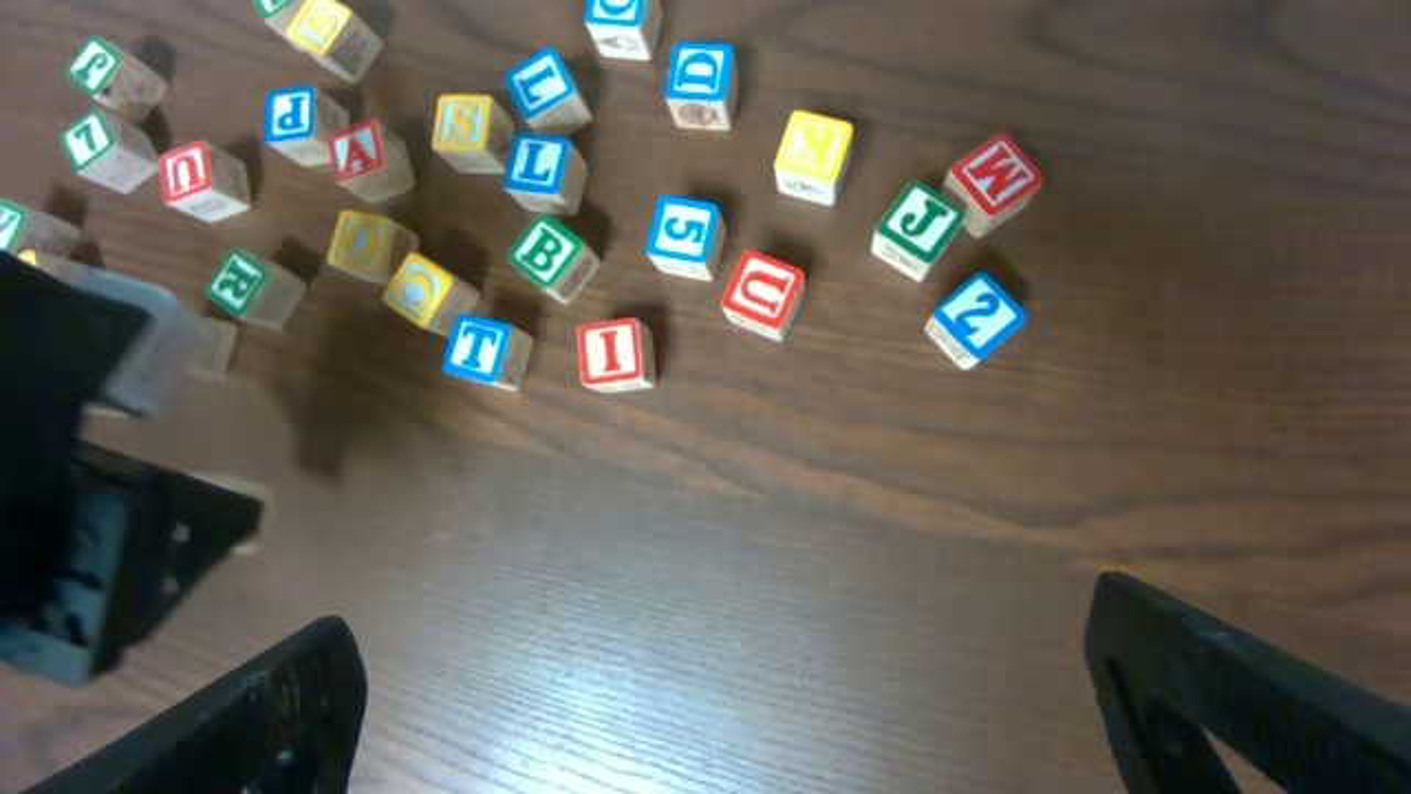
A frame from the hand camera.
Measured across, the yellow block at pixel (816, 144) comes to 3.1 centimeters.
The span of the red-faced cube at pixel (761, 301) from edge to edge is 3.3 centimeters.
The distance separating the red-faced cube at pixel (761, 301) and the yellow block at pixel (816, 144) is roughly 7.8 centimeters.
